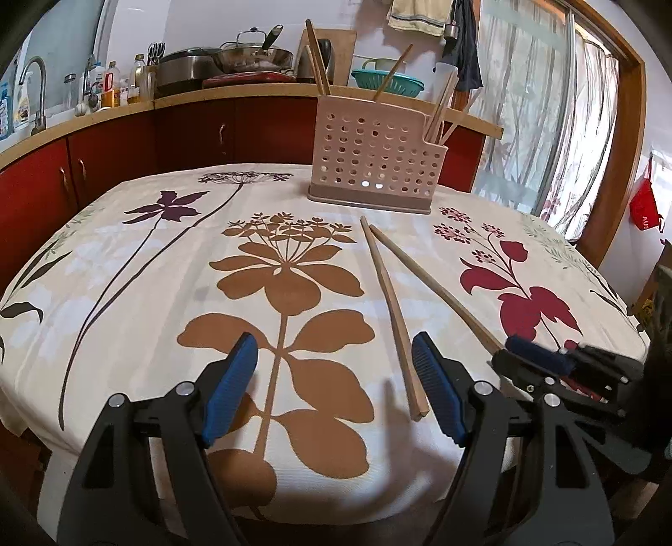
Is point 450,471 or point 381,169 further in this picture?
point 381,169

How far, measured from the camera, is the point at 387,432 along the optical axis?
11.5cm

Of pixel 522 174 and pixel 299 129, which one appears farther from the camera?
pixel 522 174

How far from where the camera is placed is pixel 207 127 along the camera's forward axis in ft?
2.16

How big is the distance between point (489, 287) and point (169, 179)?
0.53 m

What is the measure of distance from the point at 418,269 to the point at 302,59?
3.184 ft

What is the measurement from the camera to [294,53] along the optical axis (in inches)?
34.84

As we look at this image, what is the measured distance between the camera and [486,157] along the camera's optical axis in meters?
1.25

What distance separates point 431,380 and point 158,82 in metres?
1.27

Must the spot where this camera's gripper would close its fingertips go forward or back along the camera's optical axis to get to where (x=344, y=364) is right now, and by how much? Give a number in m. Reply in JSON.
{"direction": "forward", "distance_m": 0.019}

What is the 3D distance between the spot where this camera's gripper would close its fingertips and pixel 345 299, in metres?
0.07

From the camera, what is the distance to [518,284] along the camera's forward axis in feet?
0.80

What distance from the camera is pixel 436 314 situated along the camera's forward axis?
0.630 feet

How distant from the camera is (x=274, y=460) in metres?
0.10

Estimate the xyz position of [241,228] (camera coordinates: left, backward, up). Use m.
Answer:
(0.100, -0.260, 0.045)

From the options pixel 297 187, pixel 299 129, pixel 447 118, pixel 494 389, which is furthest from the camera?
pixel 299 129

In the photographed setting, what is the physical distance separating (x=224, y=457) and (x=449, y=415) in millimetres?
103

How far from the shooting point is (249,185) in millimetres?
372

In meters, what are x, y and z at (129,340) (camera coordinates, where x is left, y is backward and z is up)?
(0.141, -0.131, -0.047)

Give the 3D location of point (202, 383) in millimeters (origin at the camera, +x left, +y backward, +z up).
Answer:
(45, -74, -38)

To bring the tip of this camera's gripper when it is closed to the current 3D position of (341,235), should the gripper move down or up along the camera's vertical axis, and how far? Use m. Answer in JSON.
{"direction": "up", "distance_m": 0.073}

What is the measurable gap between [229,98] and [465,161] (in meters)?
0.71

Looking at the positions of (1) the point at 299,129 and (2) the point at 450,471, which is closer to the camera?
(2) the point at 450,471

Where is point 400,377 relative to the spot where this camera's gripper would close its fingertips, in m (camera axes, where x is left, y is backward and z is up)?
(-0.040, -0.014, -0.030)

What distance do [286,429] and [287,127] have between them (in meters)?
0.73

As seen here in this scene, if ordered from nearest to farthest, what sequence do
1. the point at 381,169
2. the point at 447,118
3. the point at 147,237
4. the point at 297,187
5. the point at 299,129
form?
the point at 147,237, the point at 381,169, the point at 297,187, the point at 447,118, the point at 299,129

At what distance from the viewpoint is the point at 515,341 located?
0.15 metres
